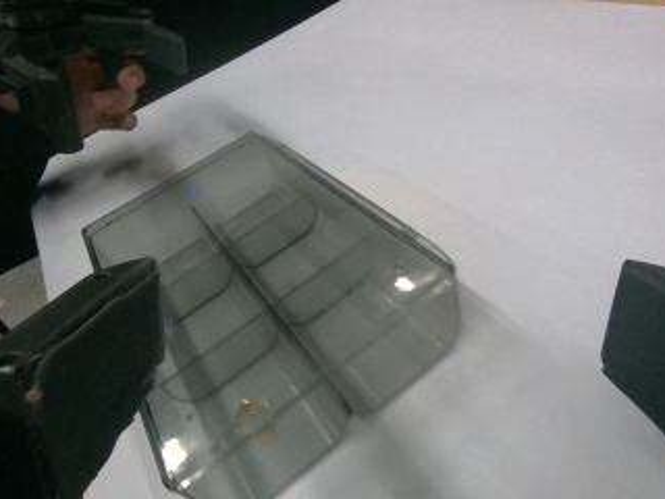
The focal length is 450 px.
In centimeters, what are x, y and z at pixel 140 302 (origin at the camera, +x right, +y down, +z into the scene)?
(-3.2, 0.9, 7.6)

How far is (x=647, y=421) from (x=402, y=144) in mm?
222

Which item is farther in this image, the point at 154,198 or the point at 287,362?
the point at 154,198

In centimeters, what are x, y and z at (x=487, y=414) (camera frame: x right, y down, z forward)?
(6.0, 6.4, 17.4)

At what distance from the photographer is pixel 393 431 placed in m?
0.180

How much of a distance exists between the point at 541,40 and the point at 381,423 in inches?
13.49

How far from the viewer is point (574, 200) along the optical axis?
23.7cm

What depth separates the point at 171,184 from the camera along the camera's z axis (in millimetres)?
282

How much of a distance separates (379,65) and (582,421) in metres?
0.357

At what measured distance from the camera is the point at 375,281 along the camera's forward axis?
0.233 metres

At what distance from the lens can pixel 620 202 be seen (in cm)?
22.8

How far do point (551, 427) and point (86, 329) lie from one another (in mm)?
162

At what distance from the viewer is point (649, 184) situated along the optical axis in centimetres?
23.1

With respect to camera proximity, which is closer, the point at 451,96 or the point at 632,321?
the point at 632,321

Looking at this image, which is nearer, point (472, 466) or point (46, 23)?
point (472, 466)

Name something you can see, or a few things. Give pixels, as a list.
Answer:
- box [271,302]

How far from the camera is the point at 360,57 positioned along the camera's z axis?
0.451 meters

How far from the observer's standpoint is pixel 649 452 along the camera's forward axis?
0.491 feet
